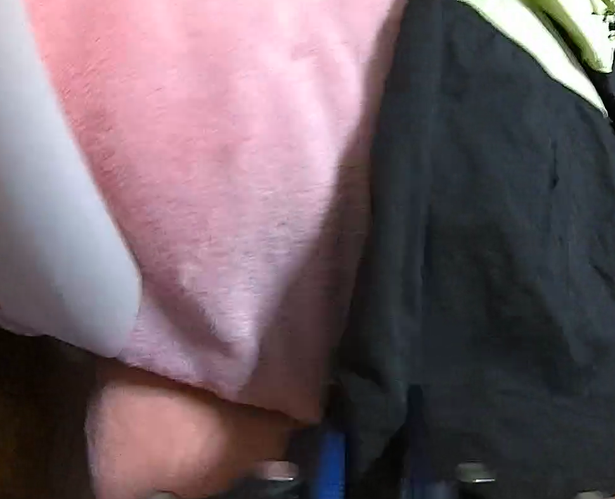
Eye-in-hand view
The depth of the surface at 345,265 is 11.1 cm.
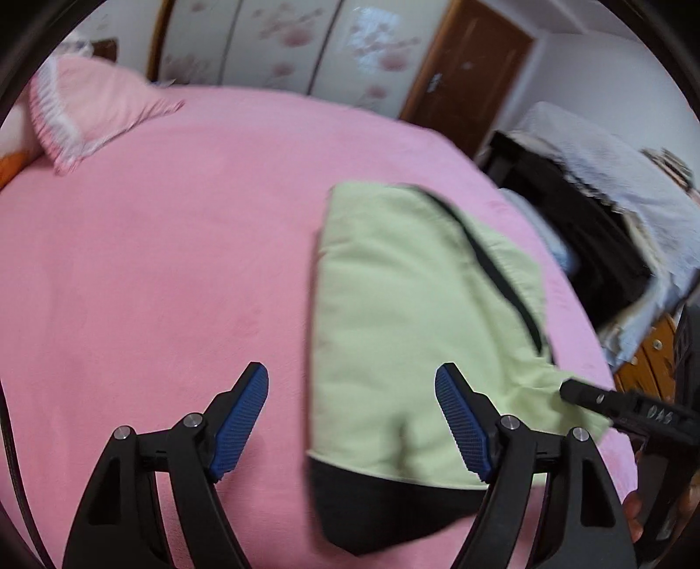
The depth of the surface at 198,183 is 31.8 cm.
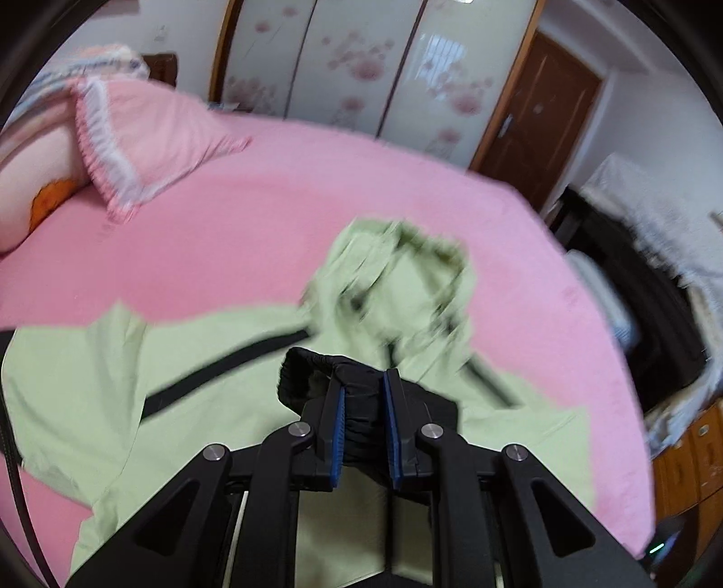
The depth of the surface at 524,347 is 39.8 cm.
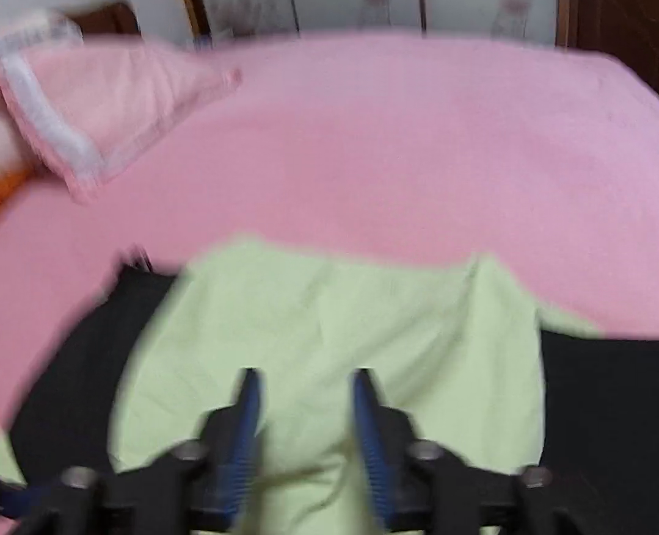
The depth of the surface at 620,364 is 19.9 cm.
